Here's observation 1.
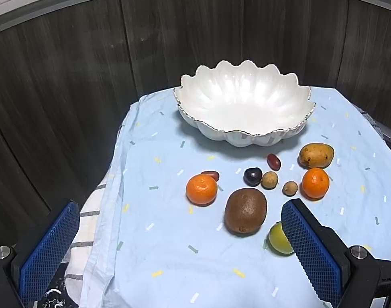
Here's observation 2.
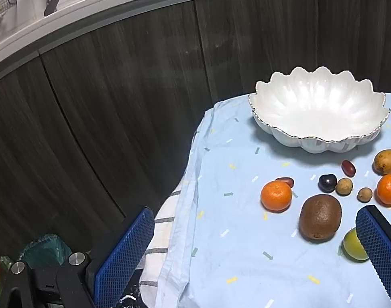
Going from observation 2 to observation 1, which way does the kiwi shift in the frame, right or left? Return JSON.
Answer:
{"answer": "left"}
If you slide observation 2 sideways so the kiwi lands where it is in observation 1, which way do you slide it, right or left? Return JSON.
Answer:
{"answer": "left"}
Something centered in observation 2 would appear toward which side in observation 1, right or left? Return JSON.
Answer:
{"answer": "left"}
